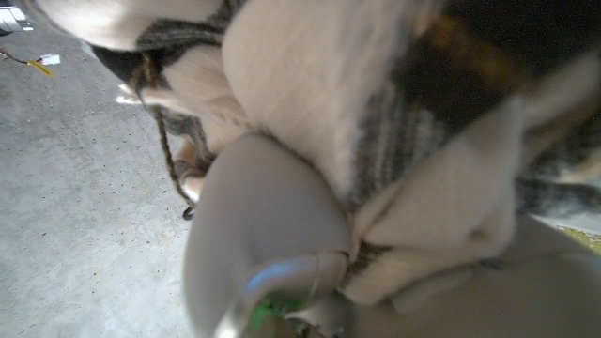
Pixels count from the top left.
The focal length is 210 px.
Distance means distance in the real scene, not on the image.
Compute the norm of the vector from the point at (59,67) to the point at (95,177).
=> About 29.7 centimeters, straight-line.
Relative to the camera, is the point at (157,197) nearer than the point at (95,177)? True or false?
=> False.
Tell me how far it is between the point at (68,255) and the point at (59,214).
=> It comes to 12.2 centimeters.
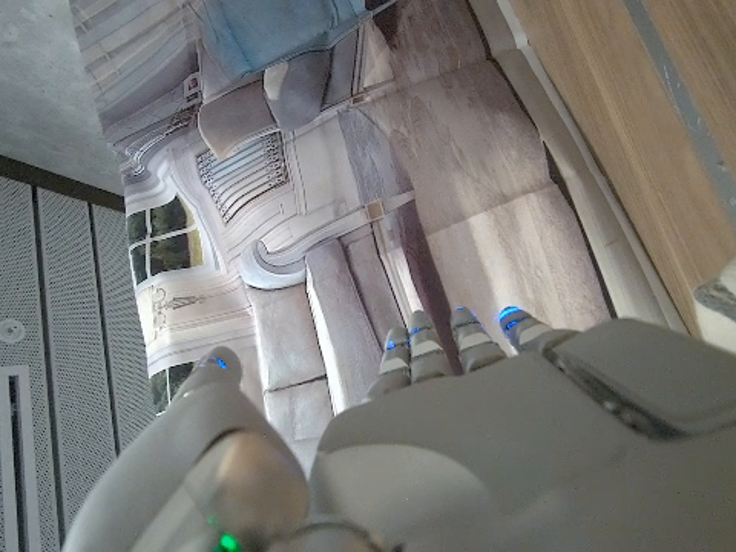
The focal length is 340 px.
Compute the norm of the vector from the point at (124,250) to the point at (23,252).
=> About 36.7 centimeters, straight-line.
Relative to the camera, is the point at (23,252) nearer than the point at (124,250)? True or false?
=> True.
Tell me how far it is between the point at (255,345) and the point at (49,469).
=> It comes to 95.0 centimeters.
